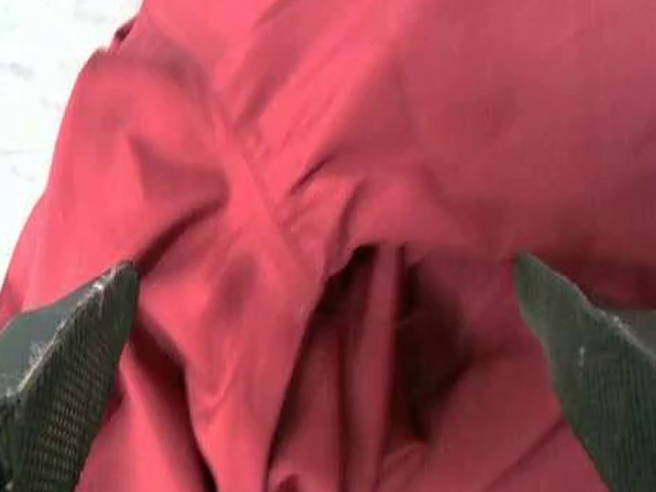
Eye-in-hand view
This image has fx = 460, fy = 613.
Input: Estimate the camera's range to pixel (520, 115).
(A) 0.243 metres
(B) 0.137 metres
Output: (B)
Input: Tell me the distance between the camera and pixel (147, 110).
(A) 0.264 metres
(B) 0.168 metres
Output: (B)
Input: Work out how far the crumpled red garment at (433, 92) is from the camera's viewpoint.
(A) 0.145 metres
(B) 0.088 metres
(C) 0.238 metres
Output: (A)
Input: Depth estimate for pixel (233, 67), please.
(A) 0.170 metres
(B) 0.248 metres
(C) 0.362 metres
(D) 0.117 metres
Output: (A)
